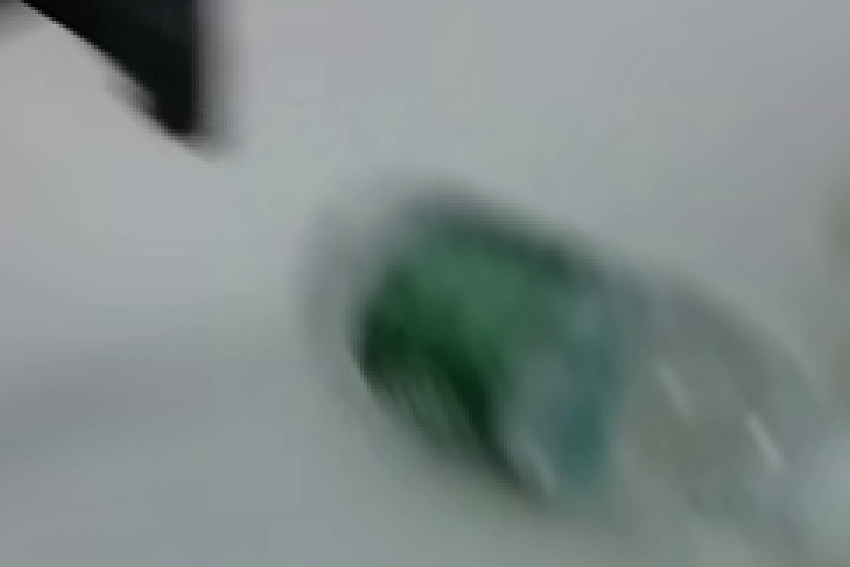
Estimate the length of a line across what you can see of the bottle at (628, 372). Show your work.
Actual span ≈ 6.0 cm
Endpoints: (569, 509), (668, 281)
Span in the image = √((668 - 569)² + (509 - 281)²) = 249 px
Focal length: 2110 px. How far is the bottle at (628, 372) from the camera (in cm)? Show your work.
Distance from the camera = focal length × actual span / span in the image = 2110 × 6.0 / 249 = 50.8 cm
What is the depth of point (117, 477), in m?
0.570
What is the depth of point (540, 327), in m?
0.496
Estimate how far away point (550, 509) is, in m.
0.533
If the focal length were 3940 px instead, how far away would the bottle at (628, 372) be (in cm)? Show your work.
Distance from the camera = focal length × actual span / span in the image = 3940 × 6.0 / 249 = 94.9 cm
